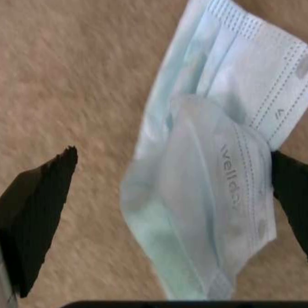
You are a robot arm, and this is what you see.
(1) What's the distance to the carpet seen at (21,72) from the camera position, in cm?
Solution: approx. 16.8 cm
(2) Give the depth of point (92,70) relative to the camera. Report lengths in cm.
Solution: approx. 15.2 cm
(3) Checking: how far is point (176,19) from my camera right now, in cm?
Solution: approx. 13.5 cm
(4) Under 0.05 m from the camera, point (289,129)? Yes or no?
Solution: no
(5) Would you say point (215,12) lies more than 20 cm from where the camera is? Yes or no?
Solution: no
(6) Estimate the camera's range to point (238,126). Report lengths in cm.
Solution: approx. 11.4 cm
